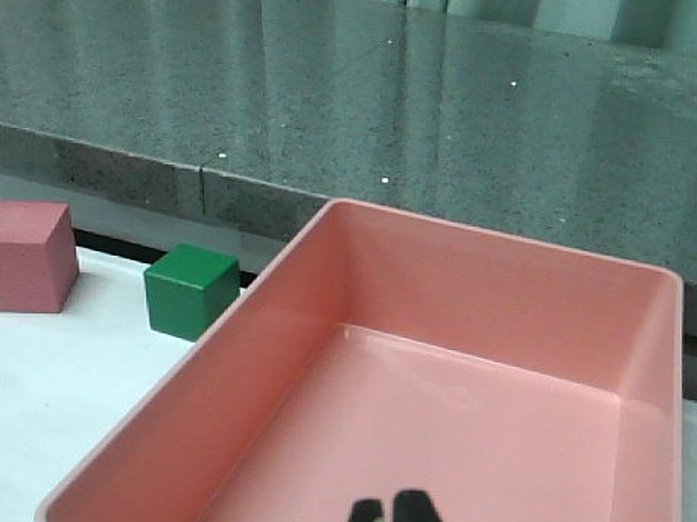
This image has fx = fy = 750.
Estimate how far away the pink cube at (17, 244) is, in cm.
55.2
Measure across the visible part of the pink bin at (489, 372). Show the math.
Physical size ≈ 25.1 cm
Opposite edges: (106, 439), (678, 475)
Apparent size = √((678 − 106)² + (475 − 439)²) = 573 px
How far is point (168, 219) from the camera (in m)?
0.588
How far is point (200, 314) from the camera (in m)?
0.524
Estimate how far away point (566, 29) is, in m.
1.033
